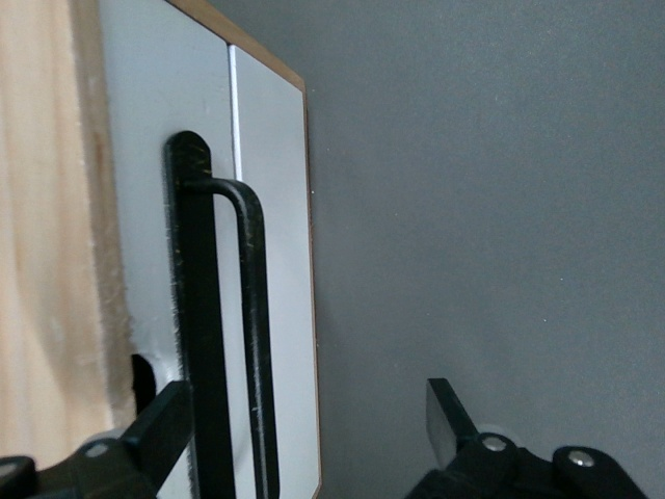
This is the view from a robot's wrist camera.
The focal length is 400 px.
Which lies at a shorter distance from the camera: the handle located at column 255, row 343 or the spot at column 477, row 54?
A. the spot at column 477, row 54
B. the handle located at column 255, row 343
B
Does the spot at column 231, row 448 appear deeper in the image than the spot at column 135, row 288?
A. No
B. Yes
B
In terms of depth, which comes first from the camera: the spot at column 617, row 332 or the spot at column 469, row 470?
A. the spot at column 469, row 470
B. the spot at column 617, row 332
A
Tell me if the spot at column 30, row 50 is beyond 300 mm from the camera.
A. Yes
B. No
B
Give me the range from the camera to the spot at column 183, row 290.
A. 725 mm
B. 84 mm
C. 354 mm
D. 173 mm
D
